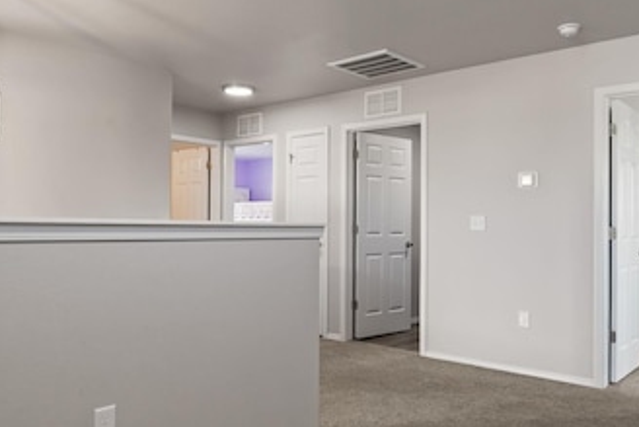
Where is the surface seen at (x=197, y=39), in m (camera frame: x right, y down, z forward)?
(-0.87, -1.23, 4.07)

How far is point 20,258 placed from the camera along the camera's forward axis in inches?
69.8

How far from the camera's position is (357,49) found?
4275 mm

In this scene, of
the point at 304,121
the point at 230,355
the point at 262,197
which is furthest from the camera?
the point at 262,197

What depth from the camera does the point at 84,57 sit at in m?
4.34

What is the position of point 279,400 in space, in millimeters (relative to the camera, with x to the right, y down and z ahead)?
(-187, 859, 2651)

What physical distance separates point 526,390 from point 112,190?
3.40 meters

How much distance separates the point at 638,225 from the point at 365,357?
2491 mm

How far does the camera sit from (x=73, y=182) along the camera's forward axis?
169 inches

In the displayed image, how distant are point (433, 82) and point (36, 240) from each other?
3.85 metres

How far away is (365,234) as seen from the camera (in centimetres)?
581

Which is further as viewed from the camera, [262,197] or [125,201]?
[262,197]

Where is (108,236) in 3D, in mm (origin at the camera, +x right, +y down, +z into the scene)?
(-742, 82, 2000)

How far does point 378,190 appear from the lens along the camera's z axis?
5972mm

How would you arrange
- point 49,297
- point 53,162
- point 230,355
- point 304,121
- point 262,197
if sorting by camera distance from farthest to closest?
point 262,197, point 304,121, point 53,162, point 230,355, point 49,297

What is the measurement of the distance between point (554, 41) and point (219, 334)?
3128 mm

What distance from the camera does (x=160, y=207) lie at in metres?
4.96

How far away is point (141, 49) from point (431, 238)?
279 centimetres

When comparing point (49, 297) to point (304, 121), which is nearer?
point (49, 297)

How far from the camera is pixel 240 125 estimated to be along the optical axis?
6.52 metres

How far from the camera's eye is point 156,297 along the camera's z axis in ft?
7.06

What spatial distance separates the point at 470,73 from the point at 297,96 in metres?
1.82

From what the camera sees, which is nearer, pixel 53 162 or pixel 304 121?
pixel 53 162
